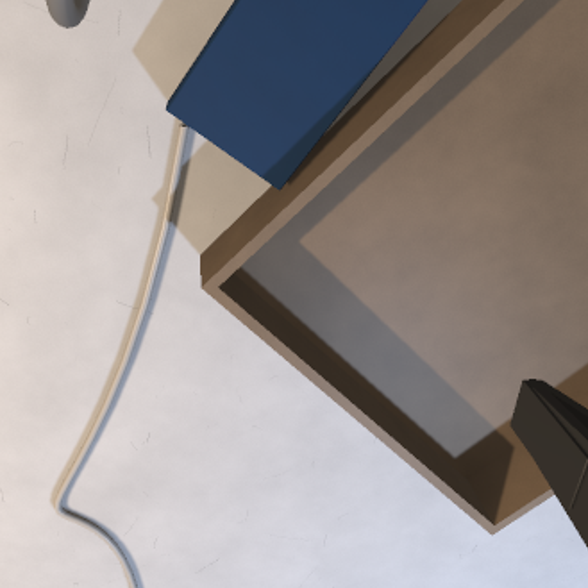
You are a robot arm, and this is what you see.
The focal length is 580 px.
To be level with the box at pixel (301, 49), the gripper must still advance 18 cm.
For the fingertips to be even with the tray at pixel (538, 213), the arm must advance 20 cm.
The distance separating the spot at pixel (562, 152) from the fingertips is 27 cm.
Centering the tool tip on the box calls for a sideways translation of 3 cm to the right.
In the left-right direction, the tray is displaced from the claw by 17 cm to the right.
Compared with the jaws, the spot at pixel (504, 27) is off to the right.
